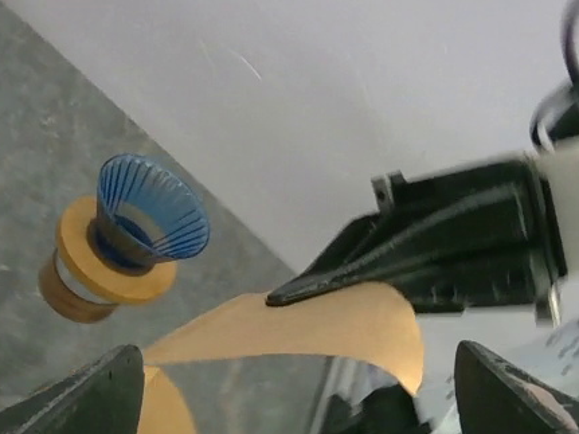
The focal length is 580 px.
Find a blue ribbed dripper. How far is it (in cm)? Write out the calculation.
Pixel: (149, 226)
Endpoints: (151, 160), (151, 265)
Size in pixels = 265 − 160 = 105 px
Physical size ≈ 8.5 cm
Depth = focal length × physical size / size in pixels = 580 × 8.5 / 105 = 47.0 cm
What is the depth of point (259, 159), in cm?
85.6
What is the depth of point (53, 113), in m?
0.72
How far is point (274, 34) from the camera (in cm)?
76.1
